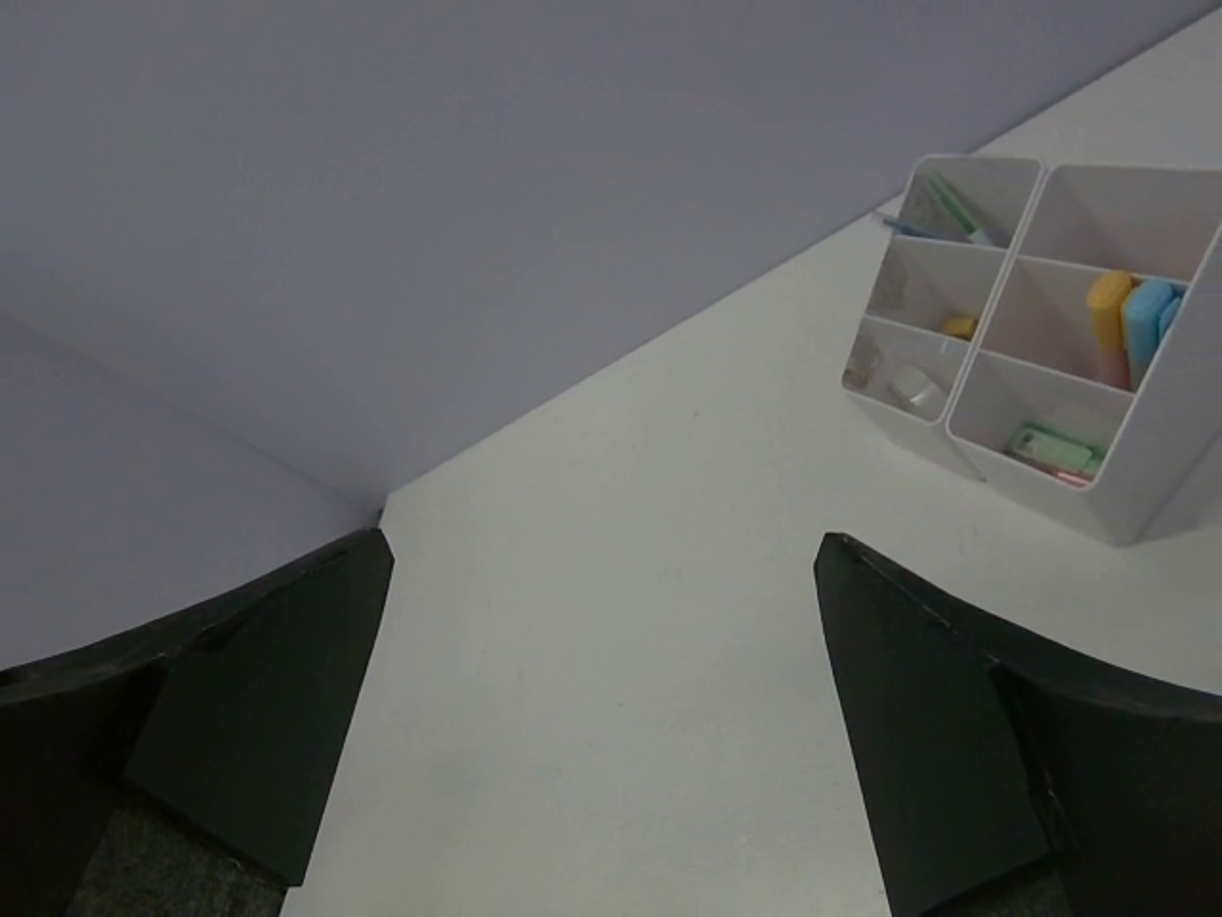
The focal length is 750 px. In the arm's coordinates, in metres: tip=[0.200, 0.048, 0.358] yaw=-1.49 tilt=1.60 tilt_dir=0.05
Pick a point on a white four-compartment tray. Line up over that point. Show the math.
White four-compartment tray: at (1075, 224)
Where the gripper would land: (1123, 877)
Error right in the image ~ 0.125 m (measured in the arm's xy plane; from this camera angle, the point appears left of the landing spot)
Error up in the image ~ 0.292 m
Image right, in the arm's axes = (cos(yaw), sin(yaw)) = (cos(-1.49), sin(-1.49)) = (0.081, -0.997)
Image up, in the arm's axes = (-sin(yaw), cos(yaw)) = (0.997, 0.081)
Move = error right * image right + error up * image up = 0.125 * (0.081, -0.997) + 0.292 * (0.997, 0.081) = (0.301, -0.101) m
Goal = tip + move = (0.200, 0.048) + (0.301, -0.101) = (0.501, -0.053) m
Length of the move = sqrt(0.301**2 + (-0.101)**2) = 0.317 m
Already lined up (within 0.02 m)? 0.317 >= 0.02, so no
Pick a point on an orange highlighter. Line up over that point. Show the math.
Orange highlighter: at (1110, 291)
Where the gripper would land: (1123, 877)
Error right in the image ~ 0.118 m
Error up in the image ~ 0.212 m
Image right, in the arm's axes = (cos(yaw), sin(yaw)) = (cos(-1.49), sin(-1.49)) = (0.081, -0.997)
Image up, in the arm's axes = (-sin(yaw), cos(yaw)) = (0.997, 0.081)
Move = error right * image right + error up * image up = 0.118 * (0.081, -0.997) + 0.212 * (0.997, 0.081) = (0.221, -0.100) m
Goal = tip + move = (0.200, 0.048) + (0.221, -0.100) = (0.421, -0.052) m
Length of the move = sqrt(0.221**2 + (-0.100)**2) = 0.243 m
Already lined up (within 0.02 m)? 0.243 >= 0.02, so no
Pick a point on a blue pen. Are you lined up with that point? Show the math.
Blue pen: at (1152, 297)
Where the gripper would land: (1123, 877)
Error right in the image ~ 0.130 m
Error up in the image ~ 0.201 m
Image right, in the arm's axes = (cos(yaw), sin(yaw)) = (cos(-1.49), sin(-1.49)) = (0.081, -0.997)
Image up, in the arm's axes = (-sin(yaw), cos(yaw)) = (0.997, 0.081)
Move = error right * image right + error up * image up = 0.130 * (0.081, -0.997) + 0.201 * (0.997, 0.081) = (0.211, -0.113) m
Goal = tip + move = (0.200, 0.048) + (0.211, -0.113) = (0.411, -0.065) m
Length of the move = sqrt(0.211**2 + (-0.113)**2) = 0.239 m
Lined up (within 0.02 m)? 0.239 >= 0.02, so no
